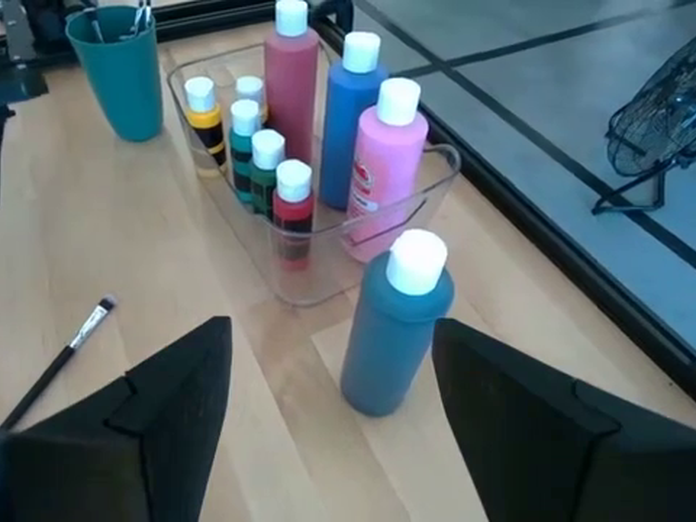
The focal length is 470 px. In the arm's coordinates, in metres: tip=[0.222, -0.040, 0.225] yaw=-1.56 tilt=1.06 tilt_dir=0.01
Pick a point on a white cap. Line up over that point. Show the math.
White cap: at (416, 261)
Spot straight below the gripper: below the image
Offset right in the image ≈ 0.050 m
Offset up in the image ≈ 0.091 m
Image right, in the arm's axes = (cos(yaw), sin(yaw)) = (cos(-1.56), sin(-1.56)) = (0.011, -1.000)
Image up, in the arm's axes = (-sin(yaw), cos(yaw)) = (1.000, 0.011)
Move = offset right × image right + offset up × image up = 0.050 × (0.011, -1.000) + 0.091 × (1.000, 0.011) = (0.092, -0.049) m
Goal = tip + move = (0.222, -0.040) + (0.092, -0.049) = (0.314, -0.089) m
Length of the move = √(0.092² + (-0.049)²) = 0.104 m
Lined up before moving (within 0.02 m)? 0.104 ≥ 0.02, so no
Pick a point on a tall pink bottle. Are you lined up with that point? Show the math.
Tall pink bottle: at (290, 45)
Spot straight below the gripper: below the image
Offset right in the image ≈ -0.014 m
Offset up in the image ≈ 0.348 m
Image right, in the arm's axes = (cos(yaw), sin(yaw)) = (cos(-1.56), sin(-1.56)) = (0.011, -1.000)
Image up, in the arm's axes = (-sin(yaw), cos(yaw)) = (1.000, 0.011)
Move = offset right × image right + offset up × image up = -0.014 × (0.011, -1.000) + 0.348 × (1.000, 0.011) = (0.348, 0.018) m
Goal = tip + move = (0.222, -0.040) + (0.348, 0.018) = (0.570, -0.022) m
Length of the move = √(0.348² + 0.018²) = 0.348 m
Lined up (within 0.02 m)? 0.348 ≥ 0.02, so no
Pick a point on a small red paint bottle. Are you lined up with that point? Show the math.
Small red paint bottle: at (293, 197)
Spot straight below the gripper: below the image
Offset right in the image ≈ -0.012 m
Offset up in the image ≈ 0.215 m
Image right, in the arm's axes = (cos(yaw), sin(yaw)) = (cos(-1.56), sin(-1.56)) = (0.011, -1.000)
Image up, in the arm's axes = (-sin(yaw), cos(yaw)) = (1.000, 0.011)
Move = offset right × image right + offset up × image up = -0.012 × (0.011, -1.000) + 0.215 × (1.000, 0.011) = (0.215, 0.014) m
Goal = tip + move = (0.222, -0.040) + (0.215, 0.014) = (0.437, -0.026) m
Length of the move = √(0.215² + 0.014²) = 0.215 m
Lined up (within 0.02 m)? 0.215 ≥ 0.02, so no
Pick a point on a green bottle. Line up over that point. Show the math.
Green bottle: at (268, 142)
Spot straight below the gripper: below the image
Offset right in the image ≈ -0.031 m
Offset up in the image ≈ 0.261 m
Image right, in the arm's axes = (cos(yaw), sin(yaw)) = (cos(-1.56), sin(-1.56)) = (0.011, -1.000)
Image up, in the arm's axes = (-sin(yaw), cos(yaw)) = (1.000, 0.011)
Move = offset right × image right + offset up × image up = -0.031 × (0.011, -1.000) + 0.261 × (1.000, 0.011) = (0.261, 0.034) m
Goal = tip + move = (0.222, -0.040) + (0.261, 0.034) = (0.483, -0.006) m
Length of the move = √(0.261² + 0.034²) = 0.263 m
Lined up before moving (within 0.02 m)? 0.263 ≥ 0.02, so no
